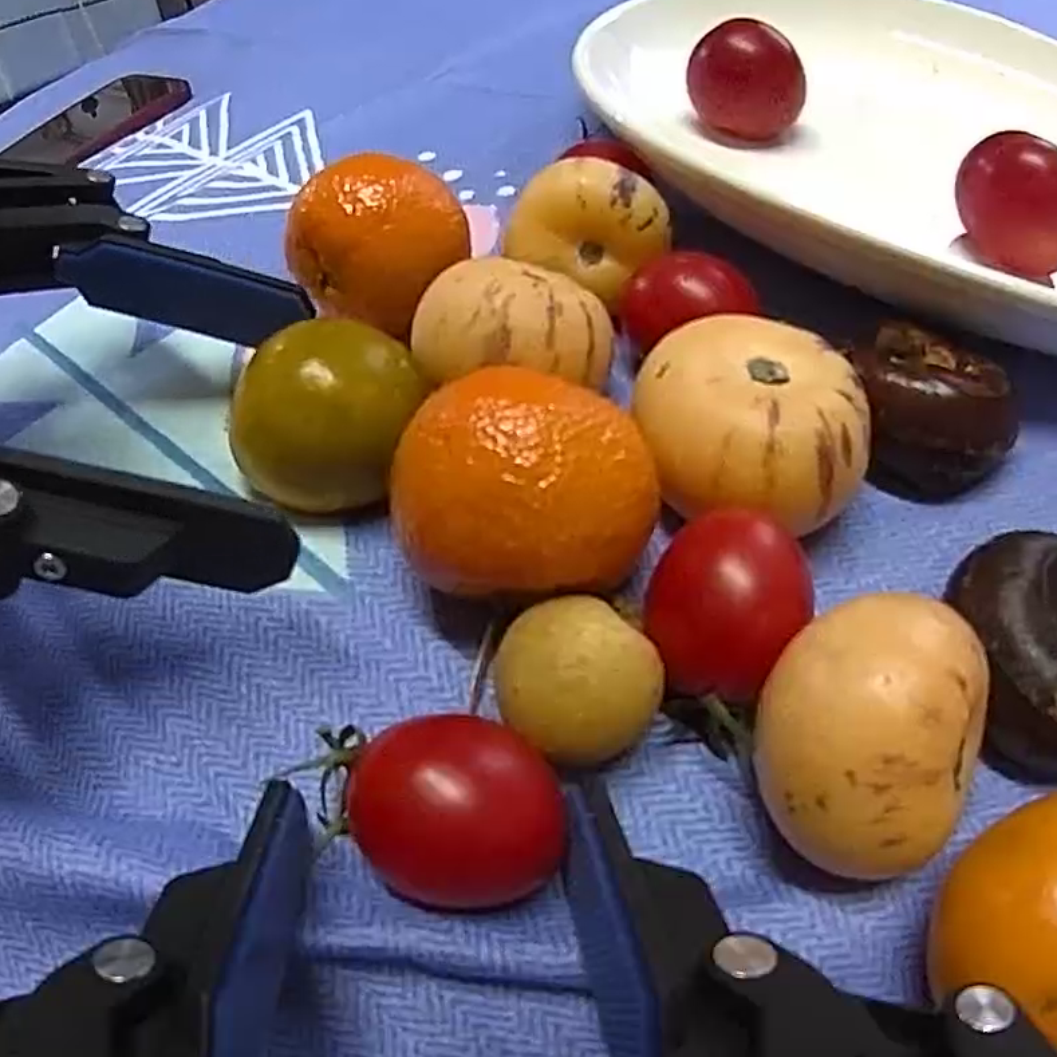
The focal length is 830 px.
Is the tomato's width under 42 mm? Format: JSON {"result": true}
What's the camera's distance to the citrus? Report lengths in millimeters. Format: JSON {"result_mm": 149}
